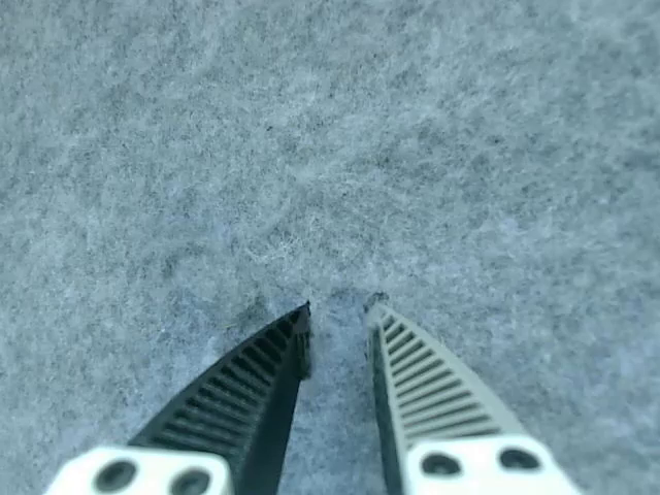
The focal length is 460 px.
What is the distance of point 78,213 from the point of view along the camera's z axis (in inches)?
6.80

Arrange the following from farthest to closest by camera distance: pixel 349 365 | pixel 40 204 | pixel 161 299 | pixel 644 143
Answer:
pixel 40 204 → pixel 161 299 → pixel 349 365 → pixel 644 143

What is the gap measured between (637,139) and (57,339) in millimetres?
196

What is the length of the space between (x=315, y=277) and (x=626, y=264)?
7.7cm

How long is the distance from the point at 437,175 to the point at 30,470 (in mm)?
193

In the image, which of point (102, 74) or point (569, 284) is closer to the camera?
point (569, 284)

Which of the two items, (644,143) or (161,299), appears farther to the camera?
(161,299)

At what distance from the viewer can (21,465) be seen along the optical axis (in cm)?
18.7

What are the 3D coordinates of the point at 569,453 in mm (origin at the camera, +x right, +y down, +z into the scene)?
(56, 48, 108)

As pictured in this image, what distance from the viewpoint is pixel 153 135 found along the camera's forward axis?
6.24 inches

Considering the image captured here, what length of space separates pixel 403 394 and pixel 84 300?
0.431ft

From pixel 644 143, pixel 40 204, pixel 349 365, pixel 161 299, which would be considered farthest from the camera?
pixel 40 204

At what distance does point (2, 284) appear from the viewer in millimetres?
190

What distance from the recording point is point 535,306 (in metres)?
0.111

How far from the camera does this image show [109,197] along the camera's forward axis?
0.167 meters

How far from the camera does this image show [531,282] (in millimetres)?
112

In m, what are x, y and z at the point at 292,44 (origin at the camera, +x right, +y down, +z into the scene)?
(-0.011, -0.059, 0.137)

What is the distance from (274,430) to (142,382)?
0.279 ft

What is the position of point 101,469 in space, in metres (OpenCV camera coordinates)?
(-0.034, 0.033, 0.070)

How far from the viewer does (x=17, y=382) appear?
0.187 m

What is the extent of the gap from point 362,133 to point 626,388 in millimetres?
88

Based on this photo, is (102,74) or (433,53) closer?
(433,53)

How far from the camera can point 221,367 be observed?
9.8cm
